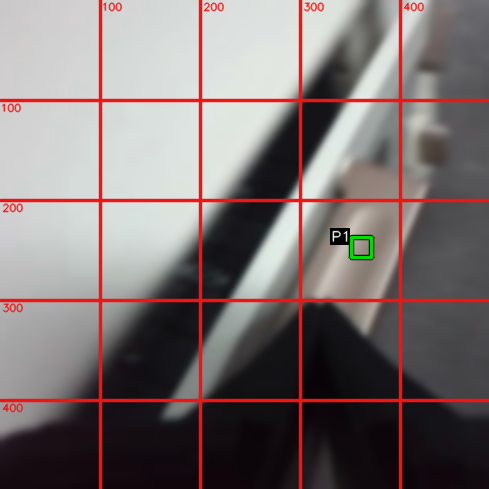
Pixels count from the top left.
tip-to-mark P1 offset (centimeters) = right 1.1, up 0.9, forward 3.1
